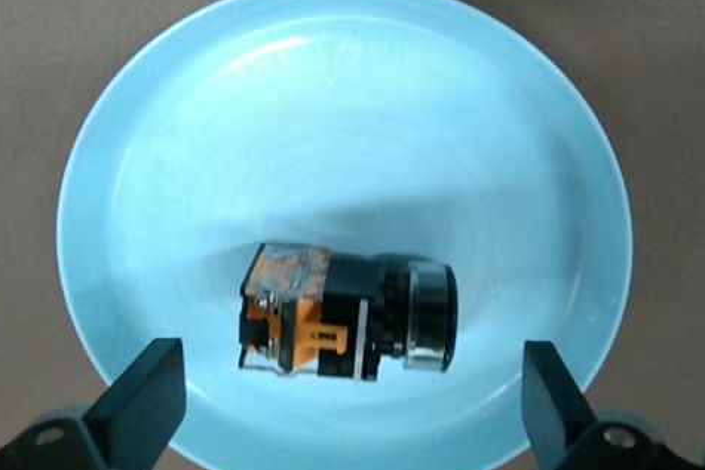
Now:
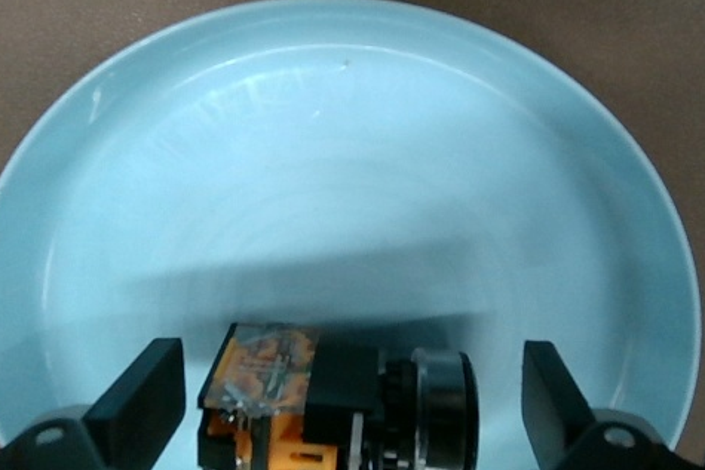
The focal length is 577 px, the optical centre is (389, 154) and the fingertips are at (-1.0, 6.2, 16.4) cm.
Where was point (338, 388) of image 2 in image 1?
[348, 283]
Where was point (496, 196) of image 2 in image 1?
[476, 142]
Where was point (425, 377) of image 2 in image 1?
[416, 282]
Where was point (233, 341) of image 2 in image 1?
[263, 255]
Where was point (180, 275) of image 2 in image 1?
[218, 206]
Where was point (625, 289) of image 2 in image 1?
[575, 221]
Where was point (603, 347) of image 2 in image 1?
[557, 267]
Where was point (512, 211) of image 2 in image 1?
[489, 154]
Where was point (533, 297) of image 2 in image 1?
[504, 224]
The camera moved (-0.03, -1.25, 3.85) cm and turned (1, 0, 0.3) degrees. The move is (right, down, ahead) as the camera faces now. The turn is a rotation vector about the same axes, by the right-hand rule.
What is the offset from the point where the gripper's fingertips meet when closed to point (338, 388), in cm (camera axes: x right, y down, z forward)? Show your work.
Match in image 1: (348, 283)
Lens distortion: small
With the camera's turn undone = (348, 283) rotated by (-1, 0, -0.3) degrees = (349, 294)
Parallax in y = 294 - 388 = -94 px
Pixels from centre = 294 - 154 = 140 px
Depth = (focal length * move down - pixels from centre * move ahead) / parallax = (577 * (-1.25) - 140 * 3.85) / (-94) = (-721.25 - 539) / (-94) = -1260.25 / (-94) = 13.4 cm
Right of the camera = (x - centre x) * depth / focal length = (338 - 389) * 13.4 / 577 = -1.2 cm
Down from the camera = (y - centre y) * depth / focal length = (388 - 154) * 13.4 / 577 = 5.4 cm
Offset = (right, down, depth) - fingertips = (-1.2, 5.4, 13.4) - (-1.0, 6.2, 16.4) = (-0.2, -0.8, -3.0) cm
Would the fingertips close on that exact spot? maybe
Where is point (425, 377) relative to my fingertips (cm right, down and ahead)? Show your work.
Match in image 1: (416, 282)
Lens distortion: small
With the camera's turn undone = (416, 282) rotated by (-1, 0, -0.3) degrees = (417, 292)
Parallax in y = 292 - 377 = -85 px
Pixels from centre = 292 - 154 = 138 px
Depth = (focal length * move down - pixels from centre * move ahead) / parallax = (577 * (-1.25) - 138 * 3.85) / (-85) = (-721.25 - 531.3) / (-85) = -1252.55 / (-85) = 14.7 cm
Right of the camera = (x - centre x) * depth / focal length = (425 - 389) * 14.7 / 577 = 0.9 cm
Down from the camera = (y - centre y) * depth / focal length = (377 - 154) * 14.7 / 577 = 5.7 cm
Offset = (right, down, depth) - fingertips = (0.9, 5.7, 14.7) - (-1.0, 6.2, 16.4) = (1.9, -0.5, -1.7) cm
Would the fingertips close on that exact spot? yes
